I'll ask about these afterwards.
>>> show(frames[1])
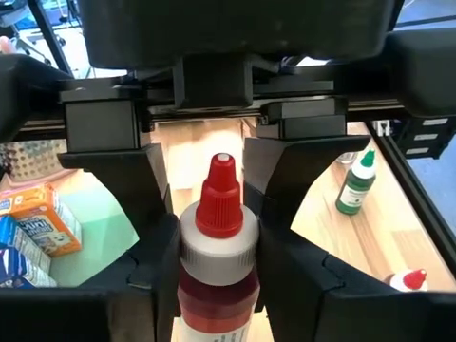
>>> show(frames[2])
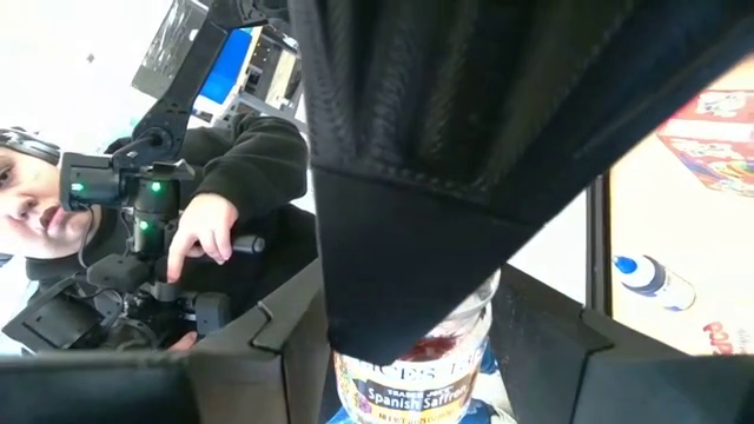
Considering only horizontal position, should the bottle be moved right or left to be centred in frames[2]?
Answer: left
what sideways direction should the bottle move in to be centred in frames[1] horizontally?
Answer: left
